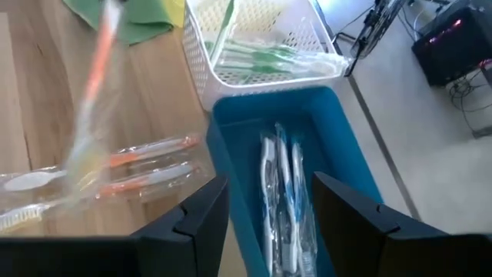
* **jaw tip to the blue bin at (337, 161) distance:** 28 cm
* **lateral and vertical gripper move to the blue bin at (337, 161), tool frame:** 12 cm right, then 10 cm down
